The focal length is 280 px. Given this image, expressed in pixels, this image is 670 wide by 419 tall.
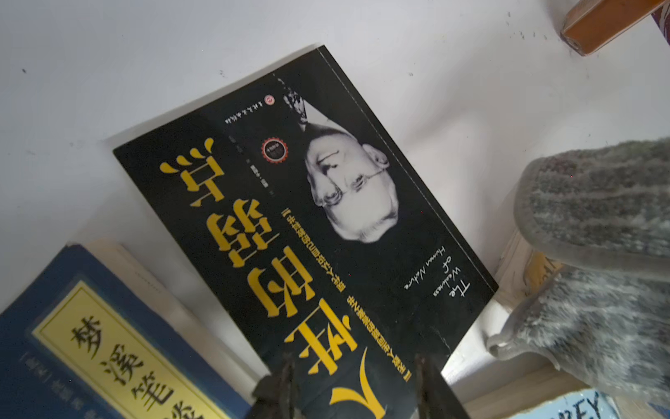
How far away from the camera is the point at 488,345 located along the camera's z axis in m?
0.197

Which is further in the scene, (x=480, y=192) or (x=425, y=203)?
(x=480, y=192)

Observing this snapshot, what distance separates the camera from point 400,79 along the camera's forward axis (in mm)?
228

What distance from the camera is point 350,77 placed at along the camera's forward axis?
0.218m

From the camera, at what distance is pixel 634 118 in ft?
0.971

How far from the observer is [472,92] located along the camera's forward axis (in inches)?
9.59

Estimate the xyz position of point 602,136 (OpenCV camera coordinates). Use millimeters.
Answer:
(286, -73, 276)

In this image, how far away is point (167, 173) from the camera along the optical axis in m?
0.159

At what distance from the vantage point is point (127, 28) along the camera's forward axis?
0.621 ft

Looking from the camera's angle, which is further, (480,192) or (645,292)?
(480,192)

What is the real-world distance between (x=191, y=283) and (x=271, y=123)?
102 mm

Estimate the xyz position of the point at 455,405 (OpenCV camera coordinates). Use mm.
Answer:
(31, 47, 69)

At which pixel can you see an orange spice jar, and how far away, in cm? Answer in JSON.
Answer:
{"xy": [619, 10], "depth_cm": 24.9}

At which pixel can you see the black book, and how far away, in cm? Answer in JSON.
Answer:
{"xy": [301, 224], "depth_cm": 17.3}

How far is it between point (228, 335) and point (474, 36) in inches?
12.23

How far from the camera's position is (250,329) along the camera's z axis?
15.4 cm

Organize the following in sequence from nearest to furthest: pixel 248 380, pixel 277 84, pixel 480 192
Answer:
pixel 248 380 → pixel 277 84 → pixel 480 192

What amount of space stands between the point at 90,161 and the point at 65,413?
118mm

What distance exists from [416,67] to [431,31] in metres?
0.043
